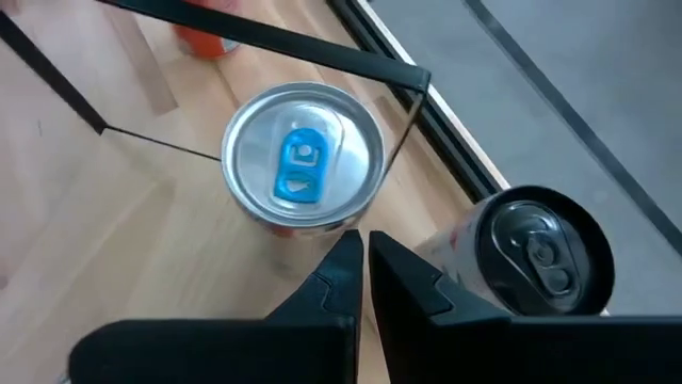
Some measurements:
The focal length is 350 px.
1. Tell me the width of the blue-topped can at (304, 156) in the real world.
5.0 cm
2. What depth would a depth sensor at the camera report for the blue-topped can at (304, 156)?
10.9 cm
